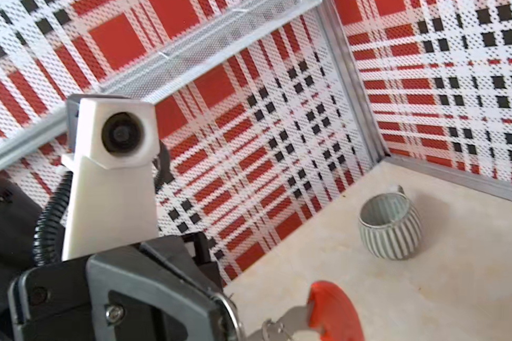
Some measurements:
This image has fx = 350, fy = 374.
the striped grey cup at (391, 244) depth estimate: 0.56 m
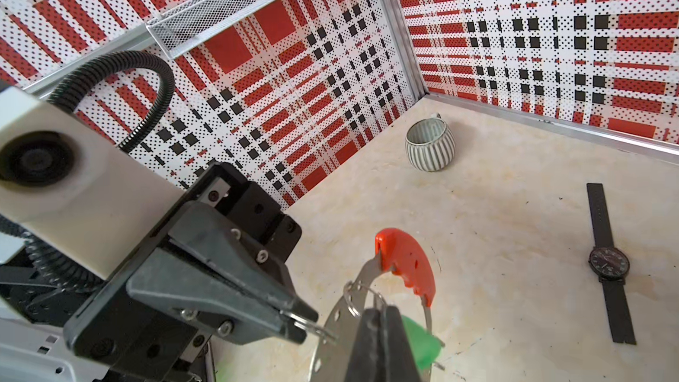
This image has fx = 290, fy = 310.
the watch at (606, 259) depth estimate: 0.37 m
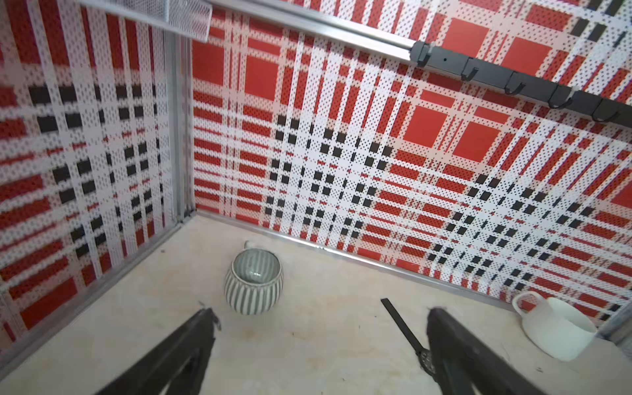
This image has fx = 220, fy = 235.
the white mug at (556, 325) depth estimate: 0.46 m
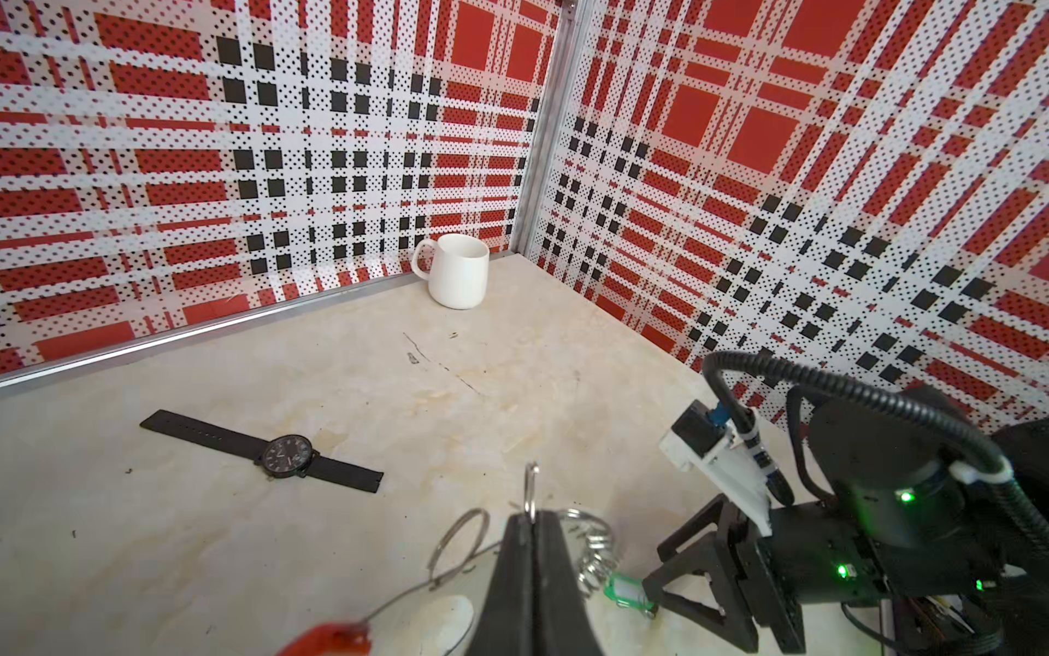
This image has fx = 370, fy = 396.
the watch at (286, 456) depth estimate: 0.34 m
